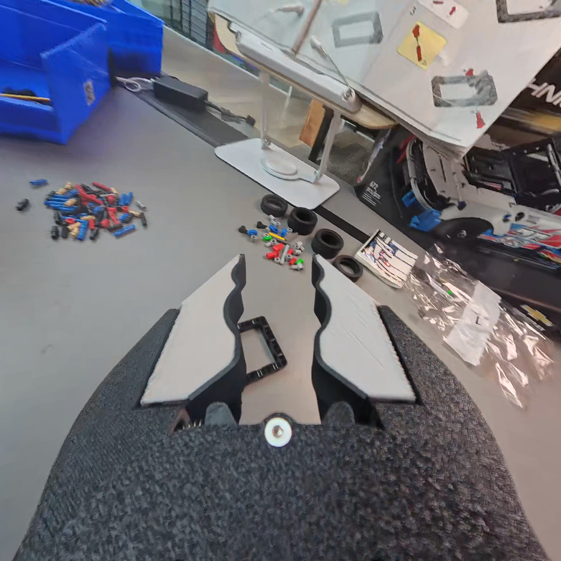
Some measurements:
How far into the scene is the grey table @ <106, 288>, counting from the camera in millimetres?
=> 223 millimetres
the depth at the sticker sheet @ <387, 258> in millimetres?
=> 371 millimetres
How far from the camera would you say the surface at <364, 286> is in millimetres?
=> 329 millimetres
Camera distance of the surface at <433, 414> in millimetres?
=> 59 millimetres
What depth would a depth sensor at the camera report for the surface at <347, 44> in millimetres?
=> 288 millimetres
